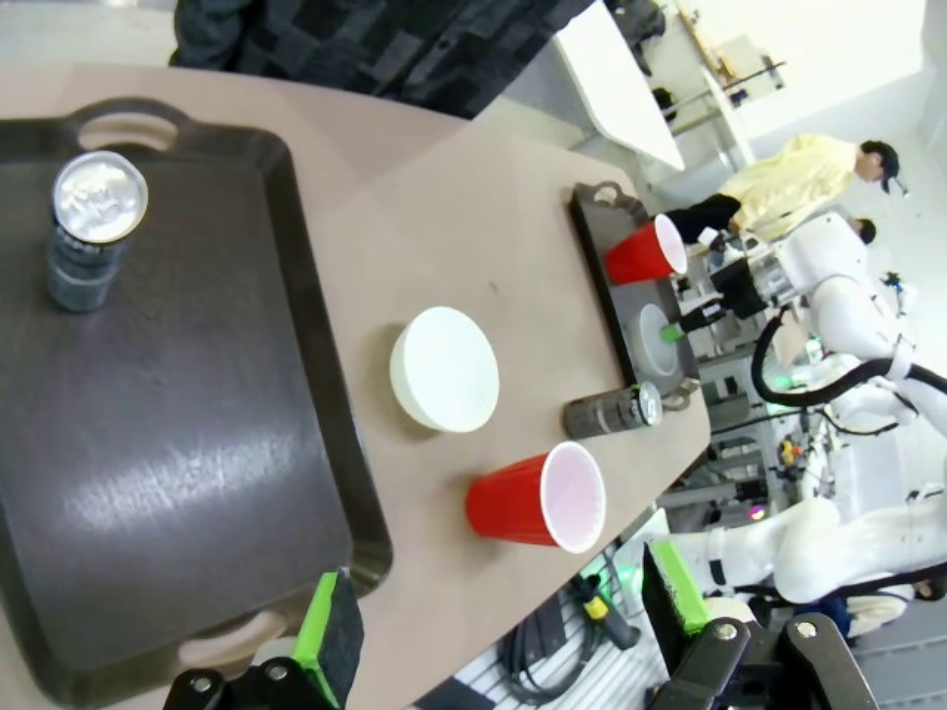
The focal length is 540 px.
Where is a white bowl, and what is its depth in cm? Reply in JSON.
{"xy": [446, 373], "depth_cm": 45.9}
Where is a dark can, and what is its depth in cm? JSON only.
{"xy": [99, 191], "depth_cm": 21.3}
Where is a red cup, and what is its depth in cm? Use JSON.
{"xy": [653, 252], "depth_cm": 76.0}
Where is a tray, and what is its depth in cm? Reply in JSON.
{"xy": [185, 479], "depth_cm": 31.8}
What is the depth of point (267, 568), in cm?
34.4
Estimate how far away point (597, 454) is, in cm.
68.9
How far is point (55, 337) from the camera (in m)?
0.271
